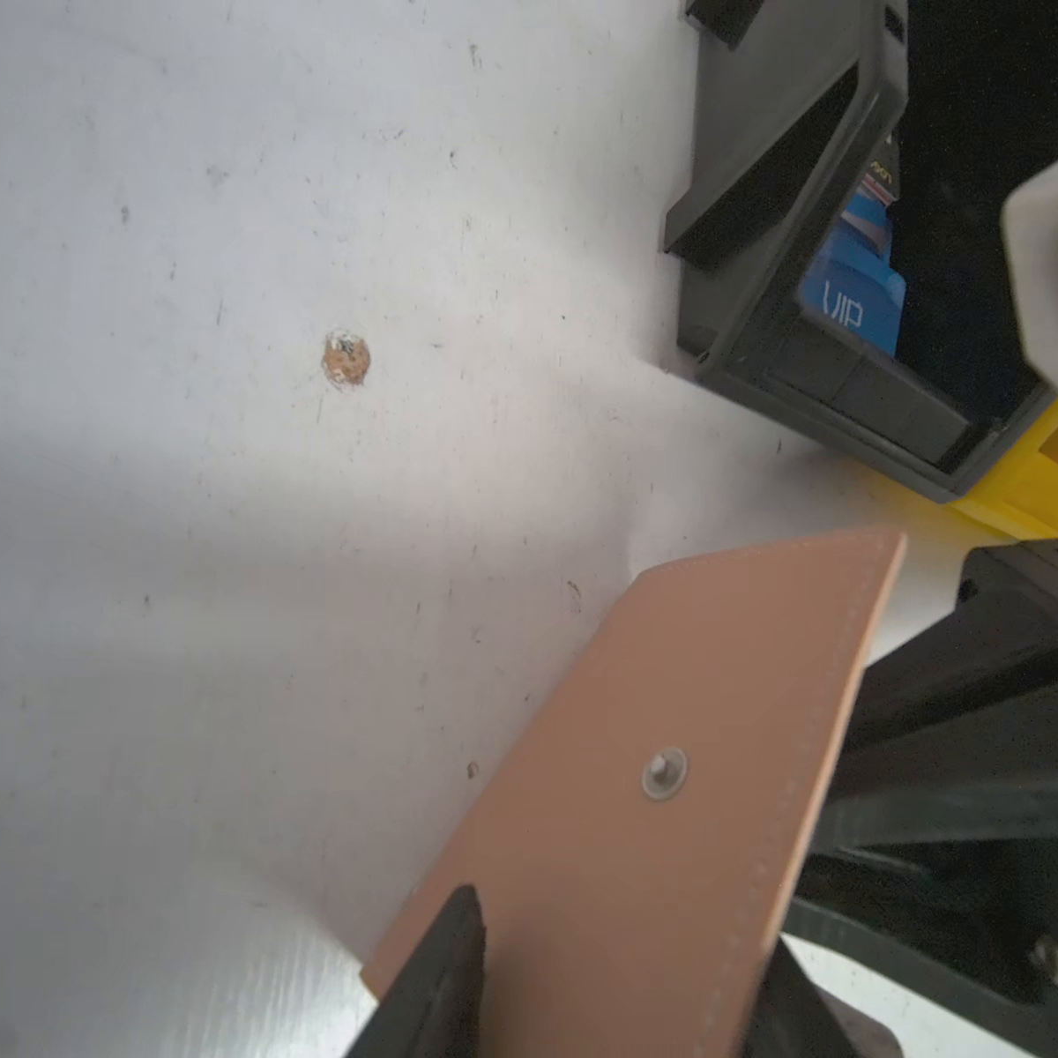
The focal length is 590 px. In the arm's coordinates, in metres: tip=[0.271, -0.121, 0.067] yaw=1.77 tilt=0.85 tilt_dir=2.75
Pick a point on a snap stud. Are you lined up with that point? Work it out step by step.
Snap stud: at (665, 779)
Spot straight below the gripper: (568, 898)
Offset right in the image ~ 0.014 m
Offset up in the image ~ 0.017 m
Image right, in the arm's axes = (cos(yaw), sin(yaw)) = (cos(1.77), sin(1.77)) = (-0.198, 0.980)
Image up, in the arm's axes = (-sin(yaw), cos(yaw)) = (-0.980, -0.198)
Move = offset right * image right + offset up * image up = 0.014 * (-0.198, 0.980) + 0.017 * (-0.980, -0.198) = (-0.019, 0.010) m
New position = tip + move = (0.271, -0.121) + (-0.019, 0.010) = (0.252, -0.111) m
Length of the move = sqrt((-0.019)**2 + 0.010**2) = 0.021 m
Lined up (within 0.02 m)? 0.021 >= 0.02, so no
